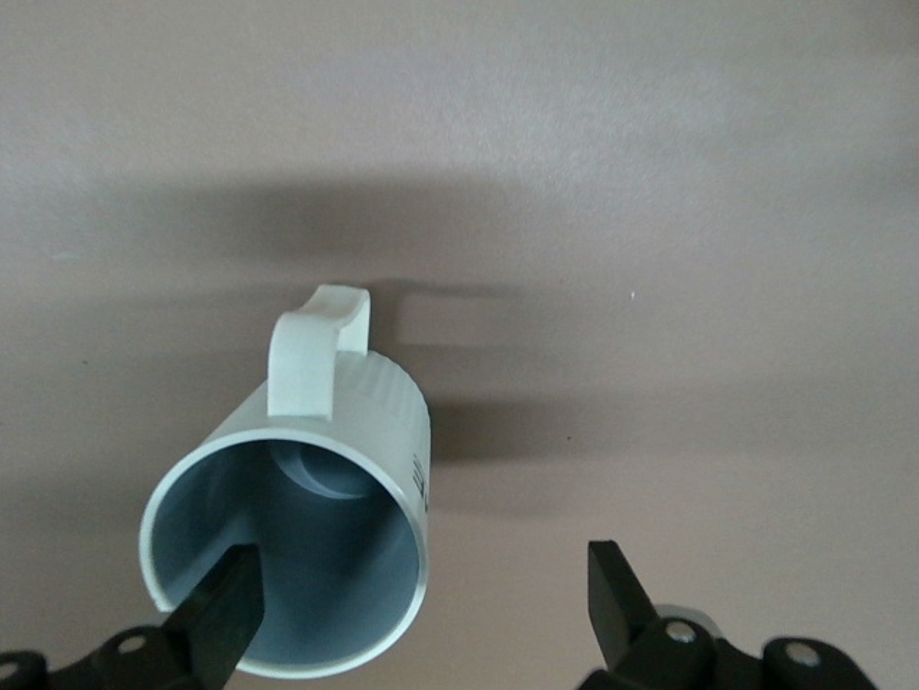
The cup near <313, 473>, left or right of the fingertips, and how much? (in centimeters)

Left 5.4 cm

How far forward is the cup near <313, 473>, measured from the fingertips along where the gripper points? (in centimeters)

Around 8.0 cm

